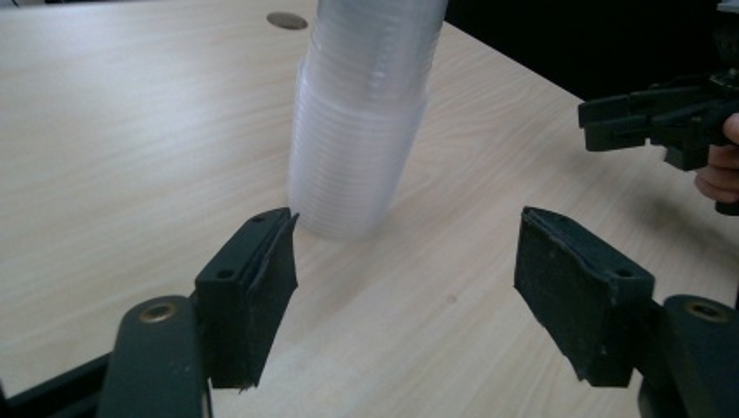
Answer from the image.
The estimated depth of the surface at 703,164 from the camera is 11.3in.
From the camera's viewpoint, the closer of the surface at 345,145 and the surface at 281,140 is the surface at 345,145.
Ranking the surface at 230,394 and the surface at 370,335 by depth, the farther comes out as the surface at 370,335.
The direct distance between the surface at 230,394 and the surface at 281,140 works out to 7.6in.
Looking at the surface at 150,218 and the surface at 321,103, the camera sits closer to the surface at 321,103.
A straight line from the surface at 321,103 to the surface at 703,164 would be 11.7in long.
